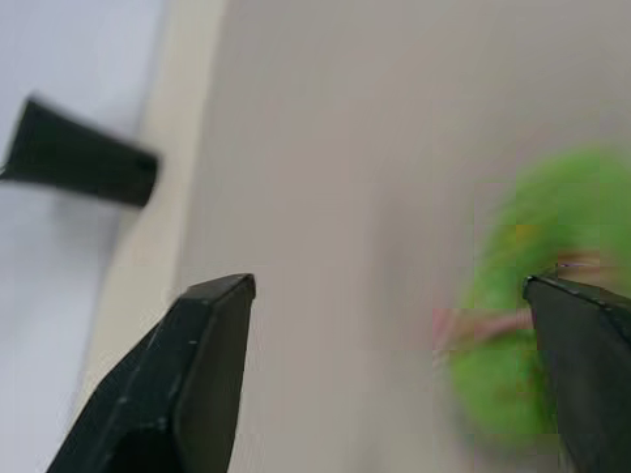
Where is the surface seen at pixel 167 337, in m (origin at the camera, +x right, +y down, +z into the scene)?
(-0.020, 0.014, 0.070)

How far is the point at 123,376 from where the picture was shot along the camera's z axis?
65 mm

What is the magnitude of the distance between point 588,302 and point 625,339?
0.034ft

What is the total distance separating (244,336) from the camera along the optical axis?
0.093 metres

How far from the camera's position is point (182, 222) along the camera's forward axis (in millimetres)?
443

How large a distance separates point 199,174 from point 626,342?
406 millimetres

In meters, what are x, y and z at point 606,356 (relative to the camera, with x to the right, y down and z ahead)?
(0.041, 0.017, 0.070)

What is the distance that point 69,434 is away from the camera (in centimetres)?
6.2

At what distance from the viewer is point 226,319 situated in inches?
3.12

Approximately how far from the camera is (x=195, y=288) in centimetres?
8.6

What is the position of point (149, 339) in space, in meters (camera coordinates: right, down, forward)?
(-0.022, 0.014, 0.070)

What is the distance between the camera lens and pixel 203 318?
0.073m

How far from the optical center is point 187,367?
65 millimetres

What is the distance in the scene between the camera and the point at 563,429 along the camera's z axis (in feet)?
0.264
